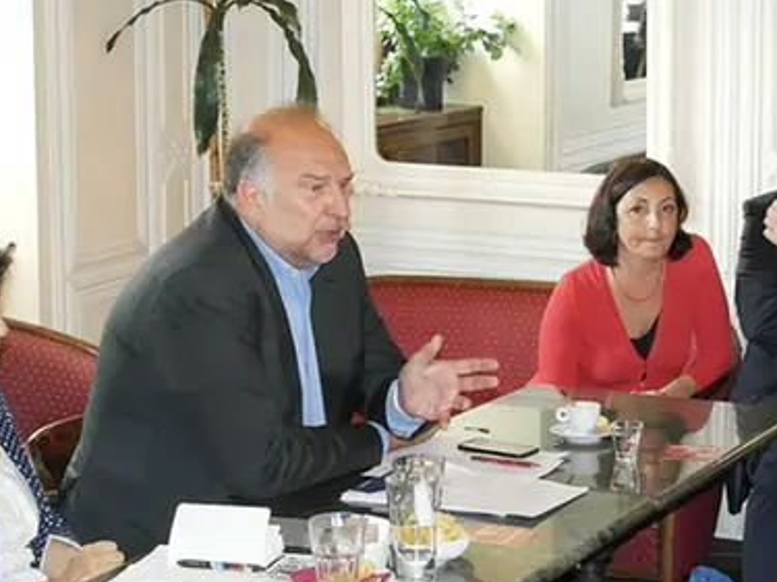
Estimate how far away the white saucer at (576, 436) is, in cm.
445.7
